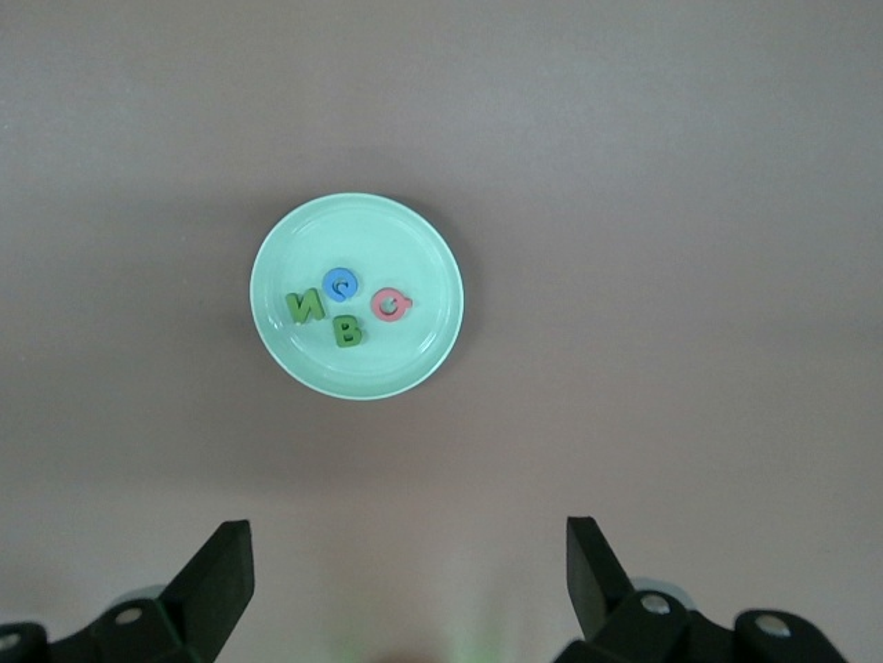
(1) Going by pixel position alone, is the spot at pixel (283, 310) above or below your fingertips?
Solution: above
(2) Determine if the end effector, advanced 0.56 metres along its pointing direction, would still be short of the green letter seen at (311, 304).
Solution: no
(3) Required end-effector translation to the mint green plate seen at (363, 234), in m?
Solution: 0.062 metres to the left, 0.113 metres up and 0.351 metres forward
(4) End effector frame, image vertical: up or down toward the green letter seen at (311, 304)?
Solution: up
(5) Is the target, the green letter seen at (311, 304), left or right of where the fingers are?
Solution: left
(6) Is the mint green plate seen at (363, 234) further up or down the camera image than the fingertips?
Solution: up
